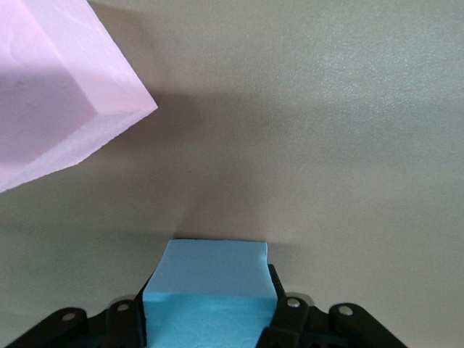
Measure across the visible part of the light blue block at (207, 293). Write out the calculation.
Actual span ≈ 5.5 cm
Opposite edges: (143, 293), (275, 293)
Span in pixels = 275 - 143 = 132 px
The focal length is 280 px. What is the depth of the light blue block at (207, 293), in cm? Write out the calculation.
Depth = focal length * actual span / span in pixels = 280 * 5.5 / 132 = 11.7 cm
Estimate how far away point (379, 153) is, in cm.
14.9
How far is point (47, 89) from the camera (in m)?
0.092
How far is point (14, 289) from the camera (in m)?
0.191
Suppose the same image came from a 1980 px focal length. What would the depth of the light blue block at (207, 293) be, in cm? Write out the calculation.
Depth = focal length * actual span / span in pixels = 1980 * 5.5 / 132 = 82.5 cm
